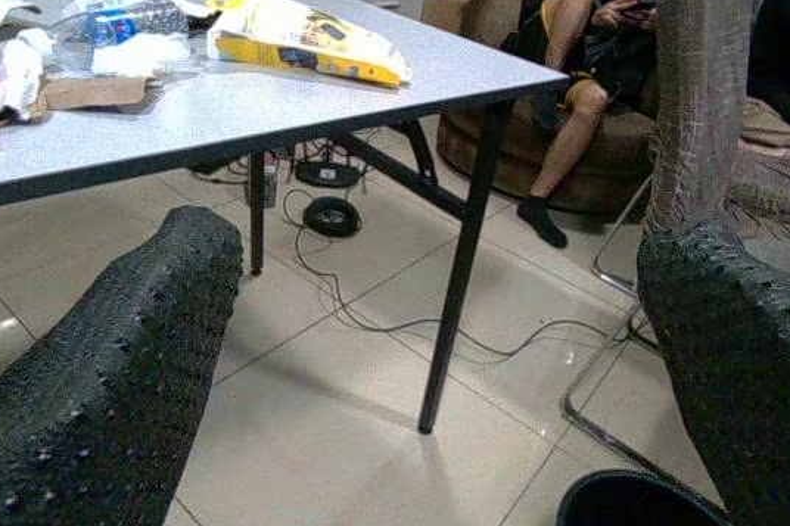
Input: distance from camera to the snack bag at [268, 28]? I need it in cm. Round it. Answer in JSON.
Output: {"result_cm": 61}
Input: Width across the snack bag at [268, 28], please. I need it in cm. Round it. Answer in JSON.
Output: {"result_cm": 6}
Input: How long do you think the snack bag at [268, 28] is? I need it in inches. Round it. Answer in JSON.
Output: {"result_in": 7}
